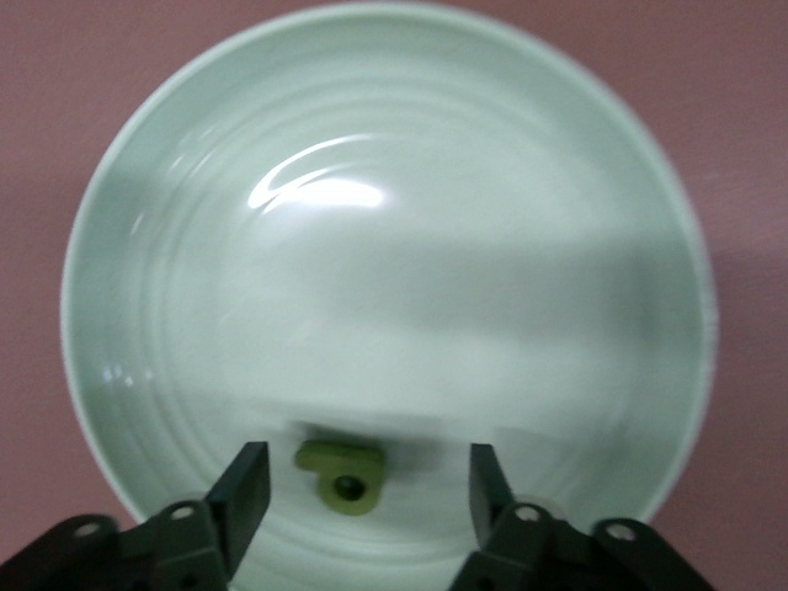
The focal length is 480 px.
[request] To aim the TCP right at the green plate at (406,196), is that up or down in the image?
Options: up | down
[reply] up
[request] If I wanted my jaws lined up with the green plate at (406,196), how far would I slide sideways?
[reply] Right 0.013 m.
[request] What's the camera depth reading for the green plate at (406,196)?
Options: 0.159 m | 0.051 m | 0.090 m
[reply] 0.159 m
